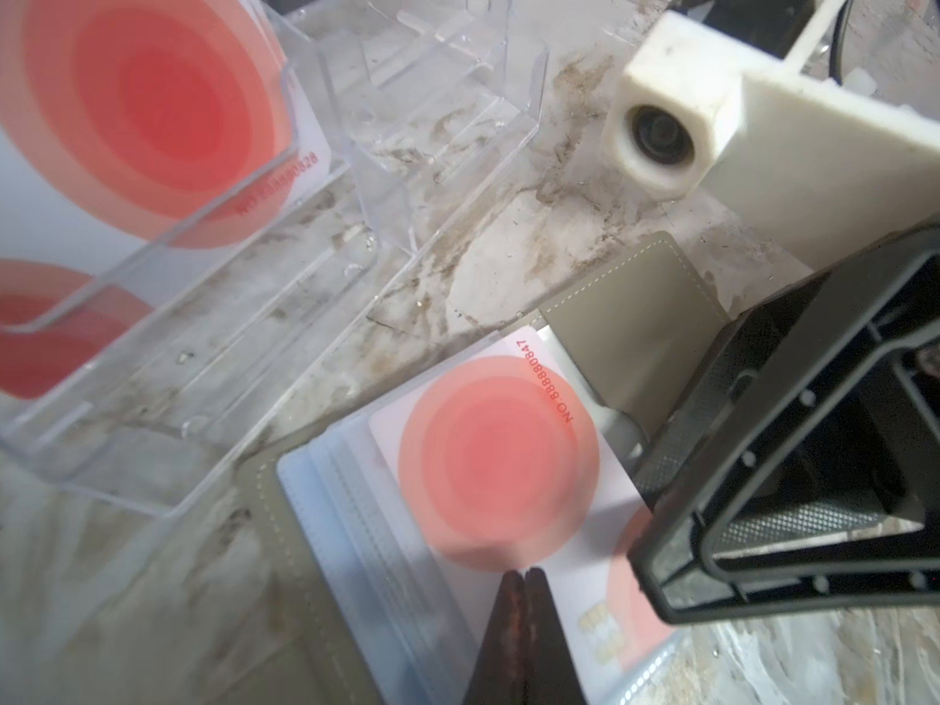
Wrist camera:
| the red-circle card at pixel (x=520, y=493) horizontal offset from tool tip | left 0.001 m |
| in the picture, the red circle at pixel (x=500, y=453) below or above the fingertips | above |
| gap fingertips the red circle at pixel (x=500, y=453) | 0.031 m |
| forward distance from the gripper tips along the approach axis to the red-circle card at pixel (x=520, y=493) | 0.017 m |
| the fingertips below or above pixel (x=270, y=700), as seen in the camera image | above |
